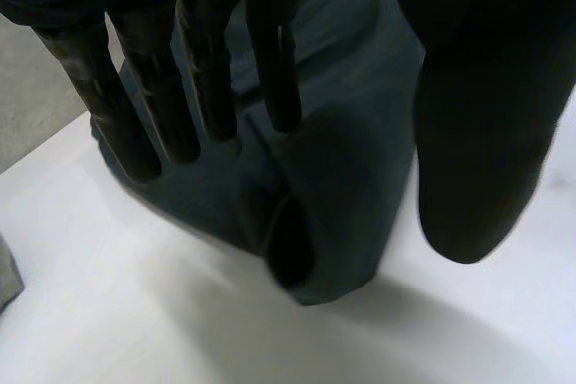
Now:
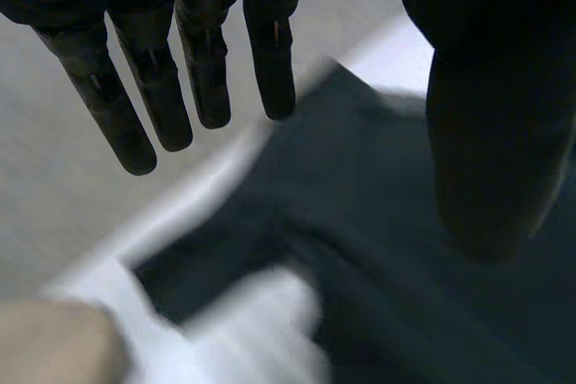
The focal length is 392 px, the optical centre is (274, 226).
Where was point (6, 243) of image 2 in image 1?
out of view
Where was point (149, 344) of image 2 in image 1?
[31, 250]
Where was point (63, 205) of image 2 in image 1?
out of view
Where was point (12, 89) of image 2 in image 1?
out of view
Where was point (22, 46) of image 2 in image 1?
out of view
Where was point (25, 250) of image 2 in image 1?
out of view
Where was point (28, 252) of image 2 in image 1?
out of view
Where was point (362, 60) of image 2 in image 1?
out of view
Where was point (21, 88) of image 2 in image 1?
out of view
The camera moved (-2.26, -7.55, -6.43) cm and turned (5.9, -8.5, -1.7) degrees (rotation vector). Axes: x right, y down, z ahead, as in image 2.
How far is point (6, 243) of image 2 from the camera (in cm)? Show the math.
In image 1: out of view, so can't triangulate
Depth by eye ≈ 64.4 cm
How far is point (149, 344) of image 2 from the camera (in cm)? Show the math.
In image 1: (31, 250)
Lens distortion: small
Corrected for the turn = (31, 250) rotated by (-5.9, 8.5, 1.7) degrees = (102, 282)
Parallax in y = 282 - 344 = -62 px
Pixels from centre = 282 - 226 = 56 px
Depth = (focal length · move down - pixels from centre · move ahead) / parallax = (392 · (-7.55) - 56 · (-6.43)) / (-62) = (-2959.6 - (-360.08)) / (-62) = -2599.52 / (-62) = 41.9 cm
